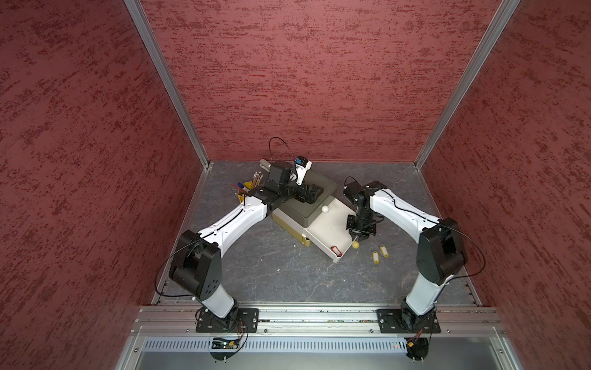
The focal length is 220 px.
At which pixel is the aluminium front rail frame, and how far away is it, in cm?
(468, 322), 77.5 cm
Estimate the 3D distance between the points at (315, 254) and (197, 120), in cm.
82.2
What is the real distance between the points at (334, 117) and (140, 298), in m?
1.039
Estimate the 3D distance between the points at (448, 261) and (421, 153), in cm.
84.4
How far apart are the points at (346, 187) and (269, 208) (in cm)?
29.5
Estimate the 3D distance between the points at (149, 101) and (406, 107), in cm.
105.2
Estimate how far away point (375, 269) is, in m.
0.871
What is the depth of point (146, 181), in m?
0.804
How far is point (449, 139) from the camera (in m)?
1.026
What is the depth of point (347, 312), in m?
0.784
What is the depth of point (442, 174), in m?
1.076
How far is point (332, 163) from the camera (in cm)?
123.8
